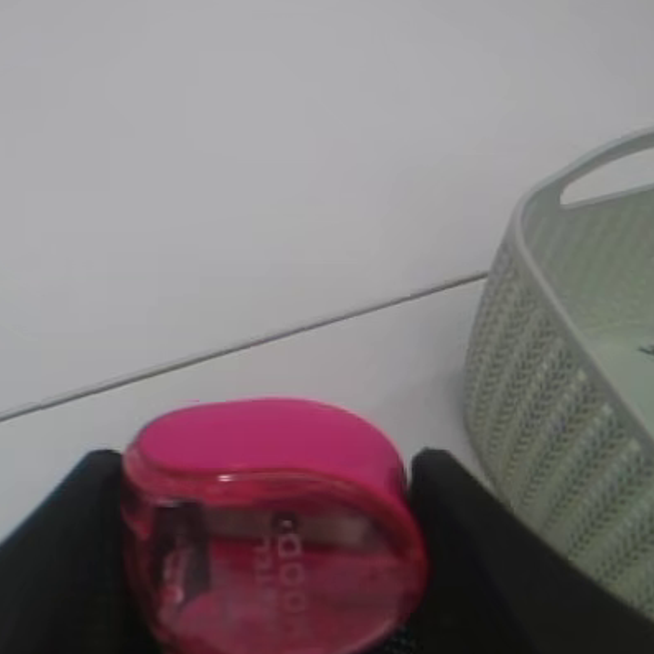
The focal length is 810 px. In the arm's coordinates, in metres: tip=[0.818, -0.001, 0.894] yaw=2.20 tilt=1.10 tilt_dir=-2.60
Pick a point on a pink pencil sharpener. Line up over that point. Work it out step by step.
Pink pencil sharpener: pixel (269, 529)
Going straight down, the gripper lands at: (268, 509)
Gap right in the picture ≈ -0.003 m
Gap up in the picture ≈ -0.010 m
Picture right, in the arm's axes = (cos(yaw), sin(yaw)) = (cos(2.20), sin(2.20)) = (-0.589, 0.808)
Picture up, in the arm's axes = (-sin(yaw), cos(yaw)) = (-0.808, -0.589)
Move = gap right × picture right + gap up × picture up = -0.003 × (-0.589, 0.808) + (-0.010) × (-0.808, -0.589) = (0.010, 0.003) m
New position = tip + move = (0.818, -0.001) + (0.010, 0.003) = (0.828, 0.002) m
Distance to move = √(0.010² + 0.003²) = 0.010 m
Lined up to begin with (within 0.02 m)? 0.010 < 0.02, so yes
